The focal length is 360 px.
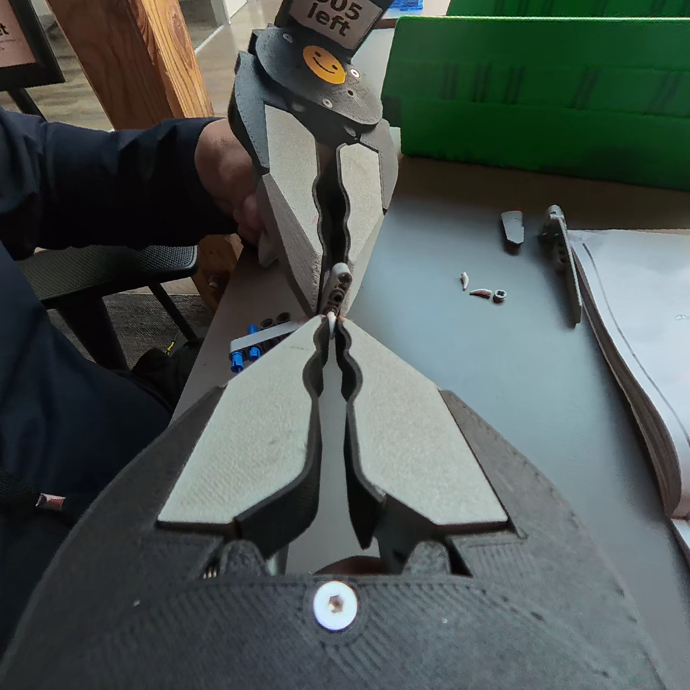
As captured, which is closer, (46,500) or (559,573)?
(559,573)

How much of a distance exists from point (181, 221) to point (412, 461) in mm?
303

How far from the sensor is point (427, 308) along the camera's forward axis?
239 millimetres

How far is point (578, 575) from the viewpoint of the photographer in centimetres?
5.8

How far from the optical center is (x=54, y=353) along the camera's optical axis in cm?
27.5

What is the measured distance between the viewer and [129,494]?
0.218ft

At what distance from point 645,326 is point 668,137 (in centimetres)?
15.9

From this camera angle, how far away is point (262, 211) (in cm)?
16.7

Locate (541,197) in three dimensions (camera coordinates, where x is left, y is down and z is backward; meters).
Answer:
(-0.157, -0.117, -0.301)

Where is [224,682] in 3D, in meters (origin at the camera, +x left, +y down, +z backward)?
(0.014, 0.040, -0.041)

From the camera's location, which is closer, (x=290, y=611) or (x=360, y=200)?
(x=290, y=611)

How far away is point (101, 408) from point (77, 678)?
303mm

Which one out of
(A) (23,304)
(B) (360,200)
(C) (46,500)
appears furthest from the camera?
(A) (23,304)

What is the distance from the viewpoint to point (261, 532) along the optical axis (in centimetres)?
6.5

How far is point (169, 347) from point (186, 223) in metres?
1.00

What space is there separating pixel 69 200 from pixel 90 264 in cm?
12.6

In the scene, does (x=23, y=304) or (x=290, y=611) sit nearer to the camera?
(x=290, y=611)

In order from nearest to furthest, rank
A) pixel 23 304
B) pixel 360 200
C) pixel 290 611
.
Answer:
pixel 290 611, pixel 360 200, pixel 23 304

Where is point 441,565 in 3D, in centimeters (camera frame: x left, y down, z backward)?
(-1.5, 3.5, -5.7)

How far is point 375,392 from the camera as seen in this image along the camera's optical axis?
0.312ft

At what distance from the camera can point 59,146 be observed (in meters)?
0.30

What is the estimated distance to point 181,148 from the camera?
26.2 cm
